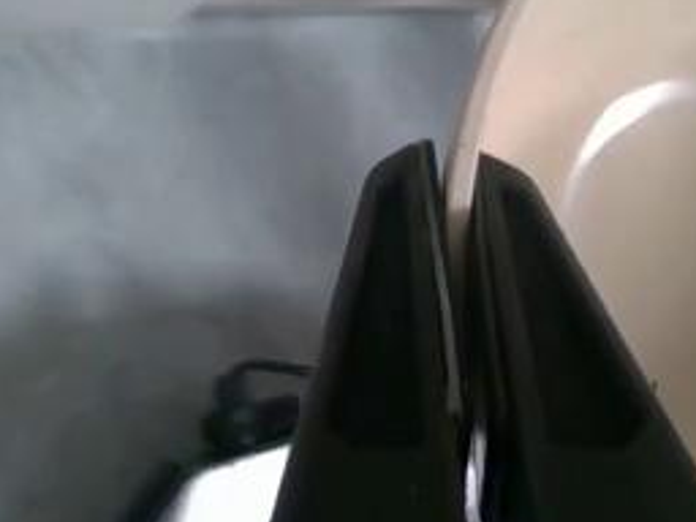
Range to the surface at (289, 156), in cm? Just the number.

81.9

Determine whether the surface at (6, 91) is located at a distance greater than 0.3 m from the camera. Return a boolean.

True

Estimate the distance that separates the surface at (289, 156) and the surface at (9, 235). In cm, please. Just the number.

25.2

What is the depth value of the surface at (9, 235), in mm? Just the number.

711

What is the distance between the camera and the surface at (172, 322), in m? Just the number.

0.764

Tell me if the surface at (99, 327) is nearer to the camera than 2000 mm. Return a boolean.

True

